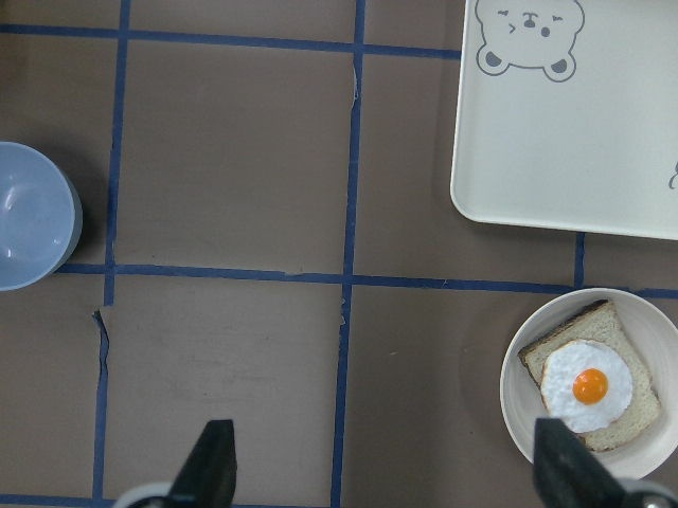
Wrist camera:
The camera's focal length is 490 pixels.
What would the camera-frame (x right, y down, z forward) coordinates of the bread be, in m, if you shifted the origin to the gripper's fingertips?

(0.241, 0.010, 0.328)

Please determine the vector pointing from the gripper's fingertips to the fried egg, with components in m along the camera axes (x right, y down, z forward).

(0.225, 0.064, 0.315)

